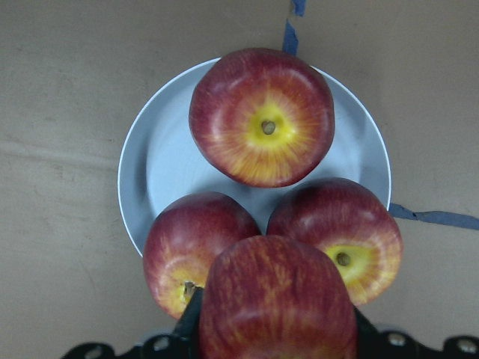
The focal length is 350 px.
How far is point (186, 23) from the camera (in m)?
0.22
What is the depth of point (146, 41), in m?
0.23
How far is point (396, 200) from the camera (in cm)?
24.9
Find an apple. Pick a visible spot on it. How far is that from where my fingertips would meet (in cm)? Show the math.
Where the fingertips would meet: pixel (267, 307), depth ≈ 16.0 cm
Apple: pixel (262, 108), depth ≈ 16.7 cm
Forward = object depth − fingertip depth = 16.7 − 16.0 = 0.7 cm
Right of the fingertips ≈ -0.2 cm
Down from the fingertips ≈ -9.3 cm
Distance = √(forward² + right² + down²) = √(0.7² + (-0.2)² + (-9.3)²) = 9.3 cm
